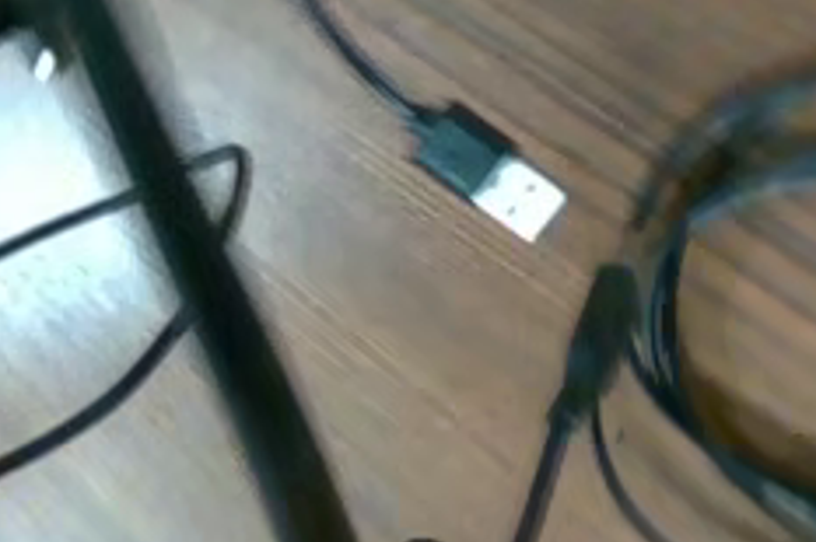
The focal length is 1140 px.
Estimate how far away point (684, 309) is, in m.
0.27
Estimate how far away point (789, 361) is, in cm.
25.7
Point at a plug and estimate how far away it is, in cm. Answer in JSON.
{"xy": [464, 148], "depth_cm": 30.0}
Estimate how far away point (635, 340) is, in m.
0.27
